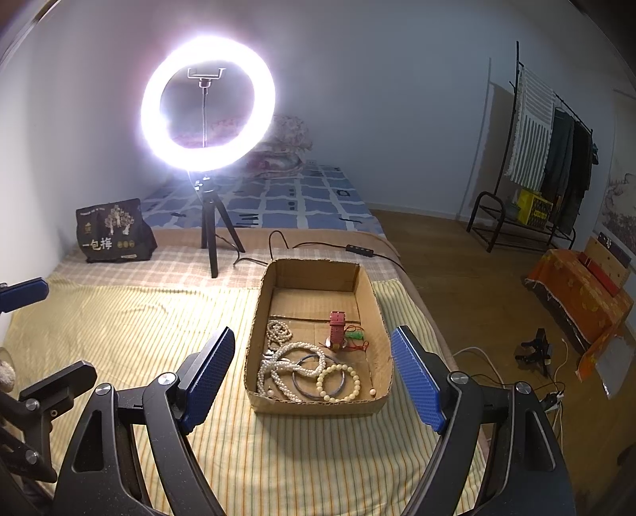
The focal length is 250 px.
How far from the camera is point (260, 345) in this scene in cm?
32.6

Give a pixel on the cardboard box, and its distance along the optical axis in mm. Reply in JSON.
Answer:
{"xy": [254, 349], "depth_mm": 298}

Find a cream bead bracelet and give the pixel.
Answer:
(338, 383)

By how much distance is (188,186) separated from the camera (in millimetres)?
1034

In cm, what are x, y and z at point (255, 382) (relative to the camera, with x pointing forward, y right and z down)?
(27.5, -7.1, 14.9)

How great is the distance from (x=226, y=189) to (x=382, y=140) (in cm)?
116.0

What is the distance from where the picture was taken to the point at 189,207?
0.795 meters

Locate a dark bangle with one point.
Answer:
[306,391]

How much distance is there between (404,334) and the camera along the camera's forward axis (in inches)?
4.15

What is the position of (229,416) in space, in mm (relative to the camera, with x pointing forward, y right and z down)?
(249, -104, 190)

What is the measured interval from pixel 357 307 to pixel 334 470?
0.276 m

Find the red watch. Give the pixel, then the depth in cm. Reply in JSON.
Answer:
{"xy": [336, 330], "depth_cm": 32.0}

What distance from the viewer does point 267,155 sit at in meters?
1.103

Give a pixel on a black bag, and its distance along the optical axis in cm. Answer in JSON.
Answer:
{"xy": [113, 232], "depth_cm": 45.2}

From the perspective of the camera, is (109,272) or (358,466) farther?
(109,272)

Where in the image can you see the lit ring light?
(207, 103)

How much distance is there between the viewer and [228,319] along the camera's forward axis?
15.20 inches

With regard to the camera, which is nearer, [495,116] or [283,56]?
[283,56]

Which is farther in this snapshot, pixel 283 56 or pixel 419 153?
pixel 419 153

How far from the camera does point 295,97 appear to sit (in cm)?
134.2

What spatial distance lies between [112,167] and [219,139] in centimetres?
66.3

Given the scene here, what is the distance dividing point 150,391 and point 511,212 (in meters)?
2.103

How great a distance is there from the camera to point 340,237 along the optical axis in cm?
66.2
